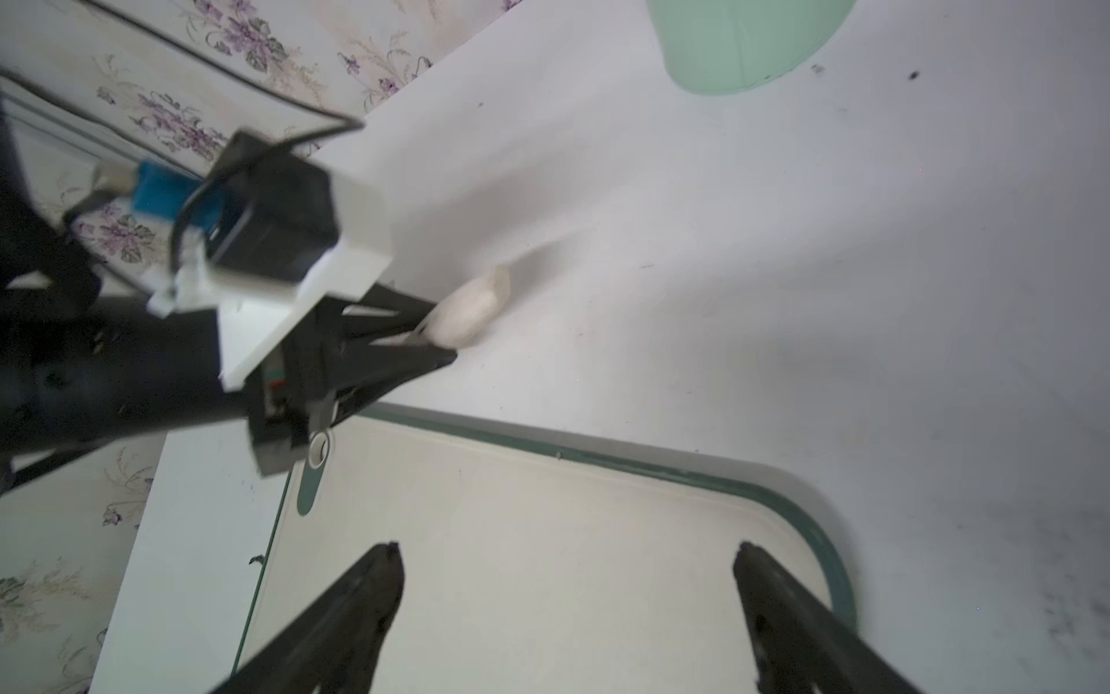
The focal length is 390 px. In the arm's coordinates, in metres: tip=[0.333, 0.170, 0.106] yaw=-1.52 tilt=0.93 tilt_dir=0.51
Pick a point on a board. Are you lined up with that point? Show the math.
Board: pixel (540, 480)
Spot straight below the gripper: (668, 534)
Error right in the image ≈ -0.069 m
Error up in the image ≈ 0.022 m
Image right, in the arm's axes = (cos(yaw), sin(yaw)) = (cos(-1.52), sin(-1.52)) = (0.051, -0.999)
Image up, in the arm's axes = (-sin(yaw), cos(yaw)) = (0.999, 0.051)
Move = error right · image right + error up · image up = -0.069 · (0.051, -0.999) + 0.022 · (0.999, 0.051) = (0.018, 0.070) m
New position = tip + move = (0.333, 0.170) + (0.018, 0.070) = (0.351, 0.240) m
Length of the move = √(0.018² + 0.070²) = 0.072 m
Lined up (within 0.02 m)? 0.072 ≥ 0.02, so no
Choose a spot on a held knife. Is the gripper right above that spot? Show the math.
Held knife: pixel (473, 306)
Spot straight below the gripper: (668, 534)
Error right in the image ≈ -0.094 m
Error up in the image ≈ 0.111 m
Image right, in the arm's axes = (cos(yaw), sin(yaw)) = (cos(-1.52), sin(-1.52)) = (0.051, -0.999)
Image up, in the arm's axes = (-sin(yaw), cos(yaw)) = (0.999, 0.051)
Move = error right · image right + error up · image up = -0.094 · (0.051, -0.999) + 0.111 · (0.999, 0.051) = (0.106, 0.100) m
New position = tip + move = (0.333, 0.170) + (0.106, 0.100) = (0.439, 0.270) m
Length of the move = √(0.106² + 0.100²) = 0.146 m
Lined up (within 0.02 m)? 0.146 ≥ 0.02, so no
